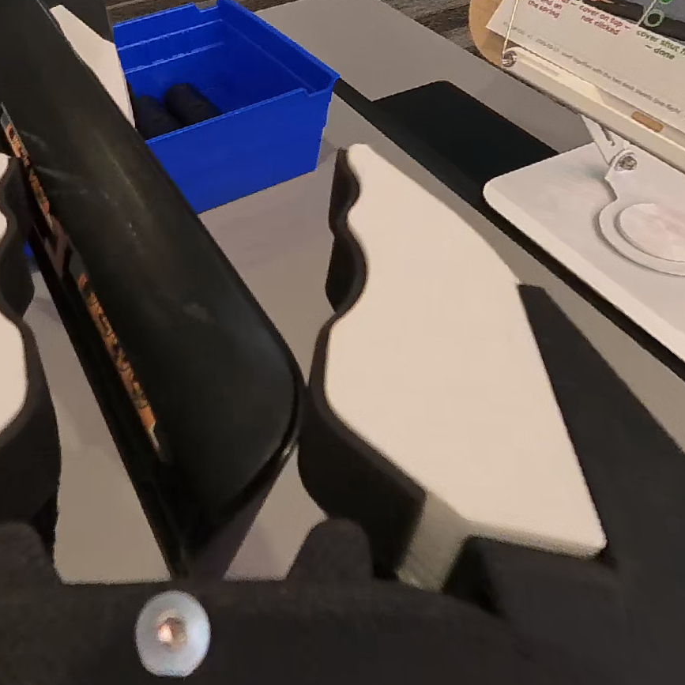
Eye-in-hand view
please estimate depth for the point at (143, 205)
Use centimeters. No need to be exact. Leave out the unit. 11
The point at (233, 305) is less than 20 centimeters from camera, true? Yes.
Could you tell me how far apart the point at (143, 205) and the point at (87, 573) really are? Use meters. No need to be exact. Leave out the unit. 0.31
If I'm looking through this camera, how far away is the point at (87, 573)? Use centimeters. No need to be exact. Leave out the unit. 36
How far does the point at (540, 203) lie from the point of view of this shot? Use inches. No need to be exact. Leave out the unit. 23
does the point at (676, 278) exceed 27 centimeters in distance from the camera Yes.
